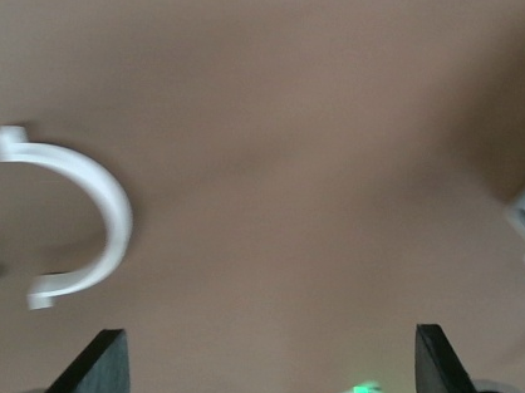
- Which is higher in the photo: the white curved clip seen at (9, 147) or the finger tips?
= the white curved clip seen at (9, 147)
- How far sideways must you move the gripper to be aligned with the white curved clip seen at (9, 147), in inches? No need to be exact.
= 10 left
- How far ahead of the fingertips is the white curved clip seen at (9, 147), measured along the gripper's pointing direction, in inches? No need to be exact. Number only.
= 11
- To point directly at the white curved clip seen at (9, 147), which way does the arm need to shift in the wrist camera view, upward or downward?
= up
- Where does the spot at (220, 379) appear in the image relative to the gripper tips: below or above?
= below
